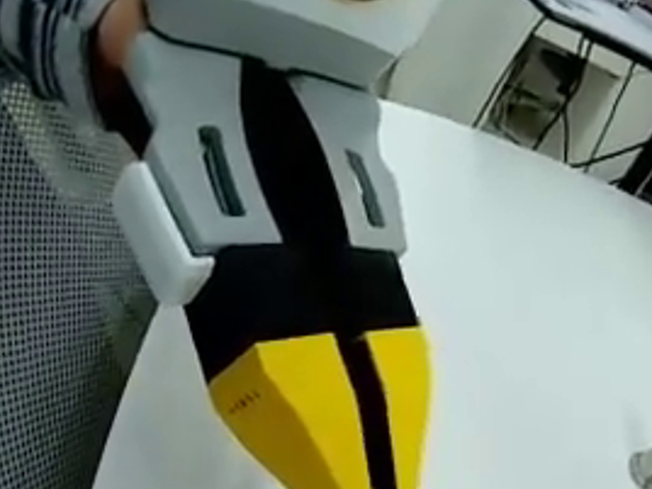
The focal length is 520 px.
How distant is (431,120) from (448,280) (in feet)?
0.773

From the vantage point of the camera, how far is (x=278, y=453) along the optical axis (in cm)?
9.9

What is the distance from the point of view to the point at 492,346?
29.6 centimetres

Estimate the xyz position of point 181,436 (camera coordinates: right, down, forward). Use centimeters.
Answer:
(-6.6, 8.2, 21.1)

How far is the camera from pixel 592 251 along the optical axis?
41.4 cm

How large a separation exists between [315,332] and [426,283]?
22.9 centimetres

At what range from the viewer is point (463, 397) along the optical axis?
0.863ft

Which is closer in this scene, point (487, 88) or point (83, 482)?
point (83, 482)

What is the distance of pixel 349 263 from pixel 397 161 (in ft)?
1.040

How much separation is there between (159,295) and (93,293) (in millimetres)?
164

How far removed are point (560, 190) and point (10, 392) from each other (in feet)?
1.599

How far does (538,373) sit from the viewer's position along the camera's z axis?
0.289 metres

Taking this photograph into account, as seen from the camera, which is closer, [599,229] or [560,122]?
[599,229]

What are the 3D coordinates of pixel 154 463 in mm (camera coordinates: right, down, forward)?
(-76, 90, 198)

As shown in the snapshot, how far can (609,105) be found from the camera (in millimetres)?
1839

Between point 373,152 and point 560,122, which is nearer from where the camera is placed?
point 373,152

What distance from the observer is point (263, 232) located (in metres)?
0.113

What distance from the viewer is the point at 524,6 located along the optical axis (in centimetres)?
165.8

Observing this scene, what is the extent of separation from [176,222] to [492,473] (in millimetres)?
208

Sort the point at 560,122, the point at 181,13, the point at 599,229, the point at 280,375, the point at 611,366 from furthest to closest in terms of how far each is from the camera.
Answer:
1. the point at 560,122
2. the point at 599,229
3. the point at 611,366
4. the point at 181,13
5. the point at 280,375

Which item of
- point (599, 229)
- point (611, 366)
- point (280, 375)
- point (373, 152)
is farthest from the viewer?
point (599, 229)

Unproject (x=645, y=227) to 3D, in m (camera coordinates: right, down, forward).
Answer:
(0.347, -0.036, 0.492)

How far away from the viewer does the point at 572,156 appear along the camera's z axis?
2013 millimetres
